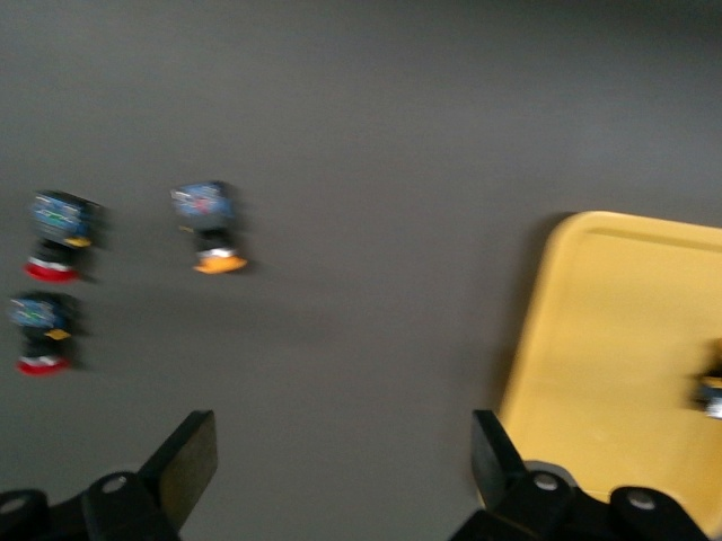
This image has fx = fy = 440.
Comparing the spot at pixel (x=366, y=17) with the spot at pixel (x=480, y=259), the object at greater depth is the spot at pixel (x=480, y=259).
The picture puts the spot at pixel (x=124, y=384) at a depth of 45 cm.
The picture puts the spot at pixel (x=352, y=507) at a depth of 49 cm.
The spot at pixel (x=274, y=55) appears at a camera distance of 37 cm.
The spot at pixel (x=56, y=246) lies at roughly 39 cm from the camera.
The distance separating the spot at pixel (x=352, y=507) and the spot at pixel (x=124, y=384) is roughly 28 cm.
